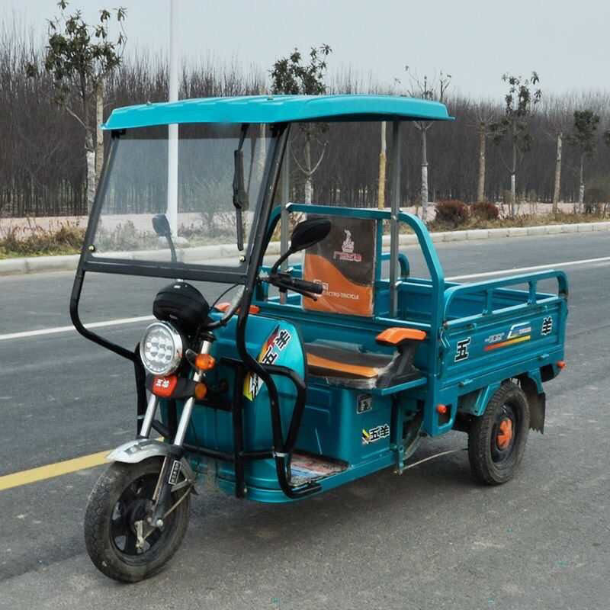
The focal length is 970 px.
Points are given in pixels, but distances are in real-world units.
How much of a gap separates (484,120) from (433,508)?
26132 mm

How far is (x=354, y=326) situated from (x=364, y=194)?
2391cm

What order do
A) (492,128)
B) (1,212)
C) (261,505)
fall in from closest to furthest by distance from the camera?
(261,505), (1,212), (492,128)

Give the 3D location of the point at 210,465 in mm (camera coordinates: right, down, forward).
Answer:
(-396, 670, 4047)

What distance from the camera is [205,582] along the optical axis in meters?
3.76

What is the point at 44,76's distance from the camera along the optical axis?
894 inches

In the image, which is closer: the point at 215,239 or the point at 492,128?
the point at 215,239

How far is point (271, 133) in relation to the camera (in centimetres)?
376

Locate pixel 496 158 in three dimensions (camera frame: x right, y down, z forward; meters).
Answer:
(7.05, -5.42, 35.81)

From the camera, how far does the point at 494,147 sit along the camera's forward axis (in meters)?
35.3

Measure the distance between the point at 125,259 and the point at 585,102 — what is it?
2280 inches

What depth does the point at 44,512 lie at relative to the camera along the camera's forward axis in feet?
14.7

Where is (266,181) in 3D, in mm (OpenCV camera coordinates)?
(-148, -475, 3717)

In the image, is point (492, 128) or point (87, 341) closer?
point (87, 341)

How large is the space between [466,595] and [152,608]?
1.19 m

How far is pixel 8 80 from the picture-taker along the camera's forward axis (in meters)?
22.5

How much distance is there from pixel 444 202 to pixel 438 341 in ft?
61.1

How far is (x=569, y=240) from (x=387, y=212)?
17815 millimetres

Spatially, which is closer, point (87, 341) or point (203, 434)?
point (203, 434)

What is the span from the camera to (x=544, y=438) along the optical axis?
592 centimetres

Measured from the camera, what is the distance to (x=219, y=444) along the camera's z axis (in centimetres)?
404

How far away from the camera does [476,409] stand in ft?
15.9

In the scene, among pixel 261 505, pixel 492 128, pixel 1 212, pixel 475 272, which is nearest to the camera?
pixel 261 505
